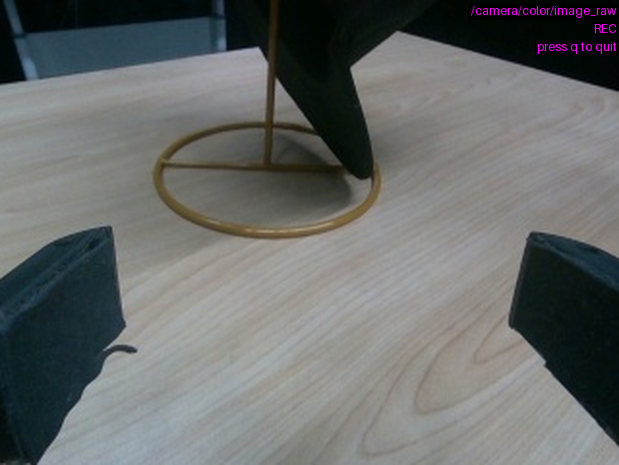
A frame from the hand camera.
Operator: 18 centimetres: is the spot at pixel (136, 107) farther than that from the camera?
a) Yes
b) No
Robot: a
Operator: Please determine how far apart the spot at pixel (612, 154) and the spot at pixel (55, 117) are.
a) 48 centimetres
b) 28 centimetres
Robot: a
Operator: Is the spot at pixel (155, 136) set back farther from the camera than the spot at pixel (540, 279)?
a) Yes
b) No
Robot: a
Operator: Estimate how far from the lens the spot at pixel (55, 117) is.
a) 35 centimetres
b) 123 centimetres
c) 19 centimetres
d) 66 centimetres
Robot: a
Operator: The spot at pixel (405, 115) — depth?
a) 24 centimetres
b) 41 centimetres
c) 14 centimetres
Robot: b
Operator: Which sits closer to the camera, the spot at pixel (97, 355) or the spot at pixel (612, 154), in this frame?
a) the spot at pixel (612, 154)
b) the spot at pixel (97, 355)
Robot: b
